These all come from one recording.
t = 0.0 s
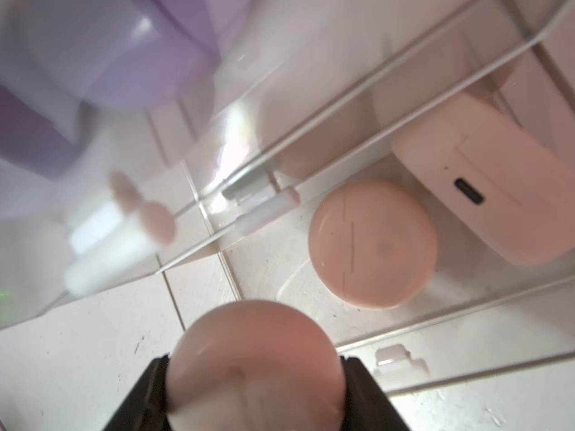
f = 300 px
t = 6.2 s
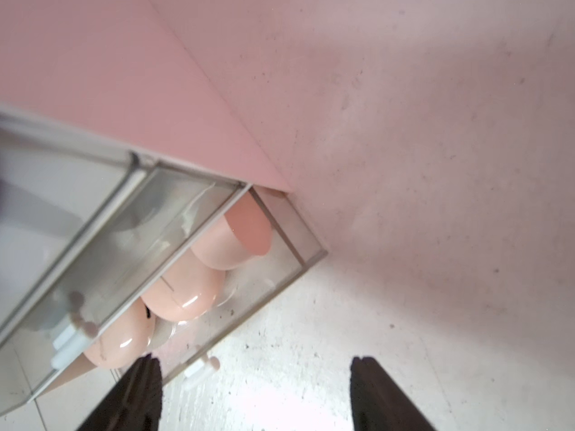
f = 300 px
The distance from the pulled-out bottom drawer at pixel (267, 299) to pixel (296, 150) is 7.1 centimetres.
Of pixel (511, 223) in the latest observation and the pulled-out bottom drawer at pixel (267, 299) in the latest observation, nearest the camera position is pixel (511, 223) in the latest observation.
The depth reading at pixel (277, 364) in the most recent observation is 15.3 centimetres.
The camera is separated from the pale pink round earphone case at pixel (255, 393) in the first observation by 7.7 centimetres.
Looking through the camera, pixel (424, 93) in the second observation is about 13.3 centimetres away.
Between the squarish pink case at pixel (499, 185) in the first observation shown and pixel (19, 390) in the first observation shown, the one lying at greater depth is pixel (19, 390) in the first observation shown.
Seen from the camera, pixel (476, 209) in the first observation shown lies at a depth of 9.2 centimetres.
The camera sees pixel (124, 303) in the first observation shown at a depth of 22.2 centimetres.
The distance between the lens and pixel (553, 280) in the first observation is 12.1 centimetres.
